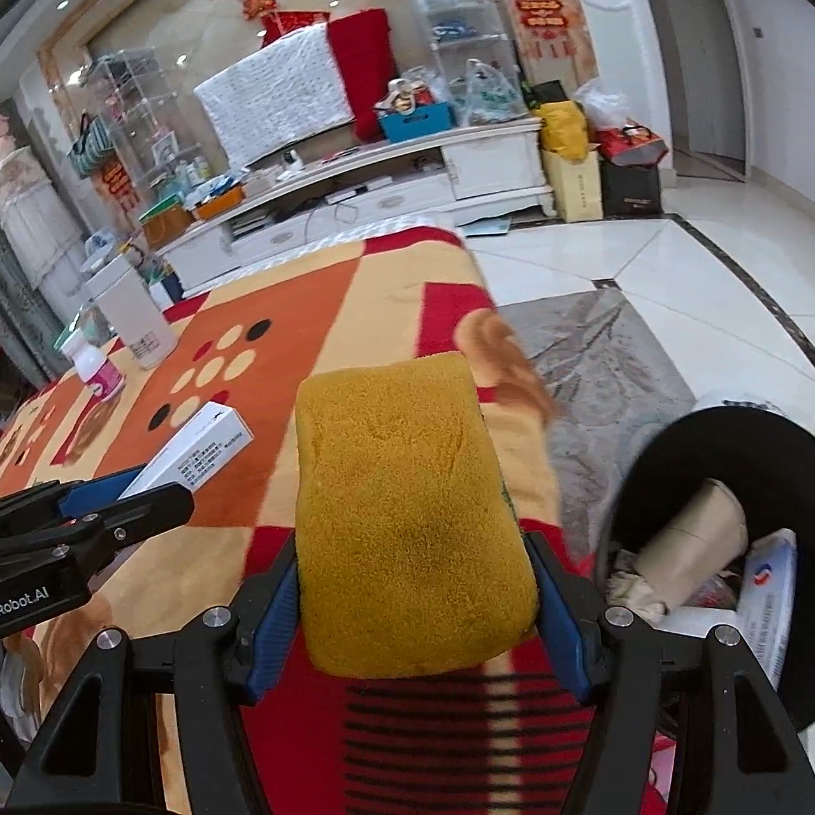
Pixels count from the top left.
Q1. checking depth order, the yellow sponge or the cardboard tube nearer the camera?
A1. the yellow sponge

Q2. is the yellow sponge over 31 mm wide
Answer yes or no.
A2. yes

Q3. Report the point-to-point distance between the cardboard tube seen at column 694, row 529 and the yellow sponge seen at column 407, row 529. Measure in millimetres.
A3. 230 mm

